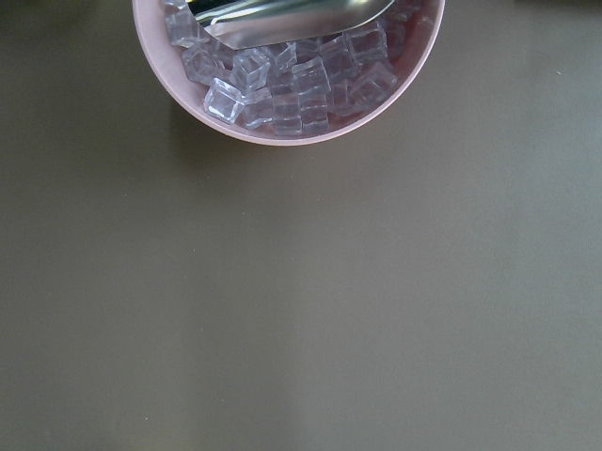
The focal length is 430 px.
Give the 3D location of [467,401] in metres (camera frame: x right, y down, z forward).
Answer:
(0.140, 0.151, 0.368)

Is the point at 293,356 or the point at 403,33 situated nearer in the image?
the point at 403,33

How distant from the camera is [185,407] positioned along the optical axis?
0.38 m

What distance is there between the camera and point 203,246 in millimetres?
378

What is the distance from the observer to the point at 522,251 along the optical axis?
362 mm

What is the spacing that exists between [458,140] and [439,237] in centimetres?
8.2

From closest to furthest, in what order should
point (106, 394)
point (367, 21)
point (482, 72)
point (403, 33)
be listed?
point (367, 21) → point (403, 33) → point (482, 72) → point (106, 394)

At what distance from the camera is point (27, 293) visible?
389 mm

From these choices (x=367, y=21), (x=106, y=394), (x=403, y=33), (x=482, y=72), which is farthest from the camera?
(x=106, y=394)

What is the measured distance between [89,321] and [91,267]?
0.160 ft

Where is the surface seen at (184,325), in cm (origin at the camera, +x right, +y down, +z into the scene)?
(-10.3, 8.9, 38.1)

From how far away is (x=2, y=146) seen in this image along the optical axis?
1.270ft

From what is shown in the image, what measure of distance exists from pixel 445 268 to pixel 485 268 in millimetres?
33

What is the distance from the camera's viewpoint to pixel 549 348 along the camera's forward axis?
363 mm

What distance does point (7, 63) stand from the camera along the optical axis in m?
0.39

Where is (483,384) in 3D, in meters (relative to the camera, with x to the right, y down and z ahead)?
(0.153, 0.136, 0.367)

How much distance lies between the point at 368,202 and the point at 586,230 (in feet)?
0.59

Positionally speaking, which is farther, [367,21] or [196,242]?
[196,242]

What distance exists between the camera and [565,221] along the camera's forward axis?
360 mm

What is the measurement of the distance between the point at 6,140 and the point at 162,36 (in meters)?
0.19

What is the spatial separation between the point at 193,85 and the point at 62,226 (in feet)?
0.60

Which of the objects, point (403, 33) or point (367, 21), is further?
point (403, 33)

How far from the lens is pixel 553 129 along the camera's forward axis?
359 mm
